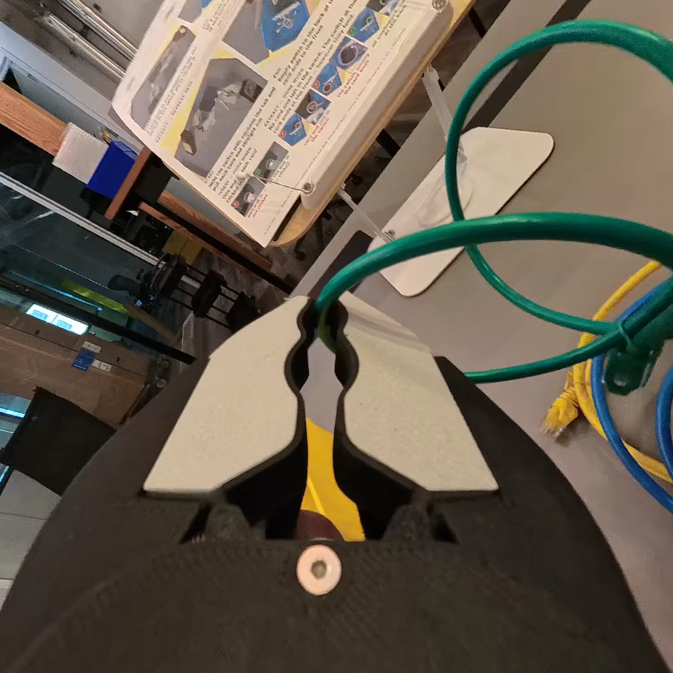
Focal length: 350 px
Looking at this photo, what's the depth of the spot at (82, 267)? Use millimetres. 4266 mm.
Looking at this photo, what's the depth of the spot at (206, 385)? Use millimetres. 84 mm.
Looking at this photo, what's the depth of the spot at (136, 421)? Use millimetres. 74 mm.
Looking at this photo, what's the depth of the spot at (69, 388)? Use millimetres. 3263 mm.
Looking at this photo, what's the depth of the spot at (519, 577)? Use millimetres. 54 mm.
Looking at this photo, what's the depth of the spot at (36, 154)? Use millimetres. 3341 mm.
